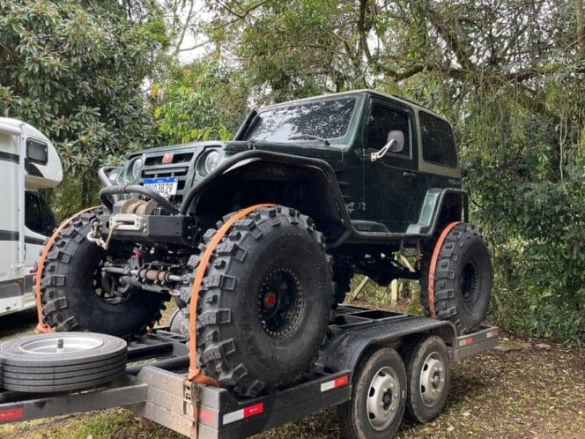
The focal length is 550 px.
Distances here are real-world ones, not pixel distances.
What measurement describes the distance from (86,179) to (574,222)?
836cm

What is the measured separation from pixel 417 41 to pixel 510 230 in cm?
287

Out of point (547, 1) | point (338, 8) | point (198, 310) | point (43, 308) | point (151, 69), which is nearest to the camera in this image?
point (198, 310)

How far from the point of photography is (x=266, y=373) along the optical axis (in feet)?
10.2

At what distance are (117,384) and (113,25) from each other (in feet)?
29.7

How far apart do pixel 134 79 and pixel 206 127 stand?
96.5 inches

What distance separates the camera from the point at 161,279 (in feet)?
12.5

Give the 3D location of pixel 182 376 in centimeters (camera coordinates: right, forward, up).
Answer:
(-63, 314, -90)

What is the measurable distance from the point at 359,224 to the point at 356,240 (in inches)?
5.1

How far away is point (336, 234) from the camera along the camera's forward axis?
4247 millimetres

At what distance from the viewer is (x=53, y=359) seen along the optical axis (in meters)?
2.92

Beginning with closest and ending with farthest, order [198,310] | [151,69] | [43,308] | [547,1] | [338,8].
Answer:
[198,310]
[43,308]
[547,1]
[338,8]
[151,69]

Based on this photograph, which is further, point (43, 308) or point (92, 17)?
point (92, 17)

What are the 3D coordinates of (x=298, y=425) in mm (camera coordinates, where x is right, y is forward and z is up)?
(47, 4483, -1675)

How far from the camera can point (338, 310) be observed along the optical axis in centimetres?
564

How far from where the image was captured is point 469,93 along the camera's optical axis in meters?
6.74

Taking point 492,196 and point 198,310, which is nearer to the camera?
point 198,310

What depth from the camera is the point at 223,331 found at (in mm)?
2909

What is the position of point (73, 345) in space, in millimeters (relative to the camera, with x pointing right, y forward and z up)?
(-1359, 3416, -784)

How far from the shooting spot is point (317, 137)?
14.7ft

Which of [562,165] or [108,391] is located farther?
[562,165]

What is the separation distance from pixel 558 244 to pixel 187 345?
5.10 metres

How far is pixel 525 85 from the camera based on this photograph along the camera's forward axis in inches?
254
